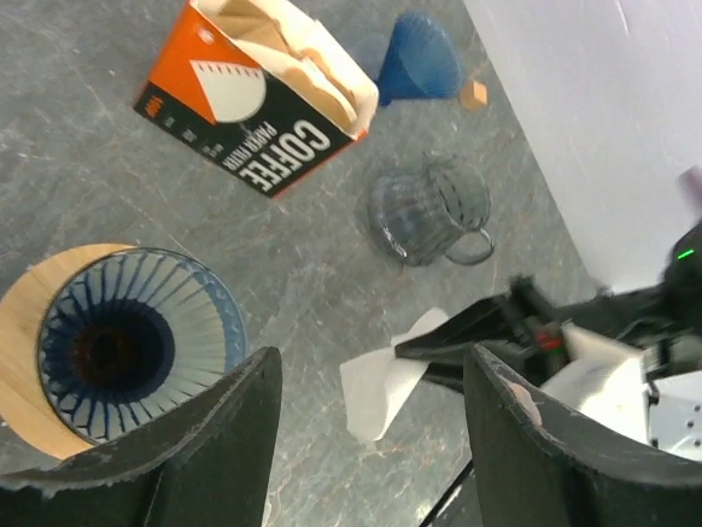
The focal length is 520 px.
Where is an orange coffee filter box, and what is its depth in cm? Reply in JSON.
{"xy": [261, 93], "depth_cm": 35.5}
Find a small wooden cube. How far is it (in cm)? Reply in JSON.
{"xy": [477, 103], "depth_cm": 67.4}
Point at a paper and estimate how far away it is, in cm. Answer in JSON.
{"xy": [381, 379], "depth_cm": 34.3}
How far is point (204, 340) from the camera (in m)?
0.30
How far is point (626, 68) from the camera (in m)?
0.67
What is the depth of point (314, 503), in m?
0.44
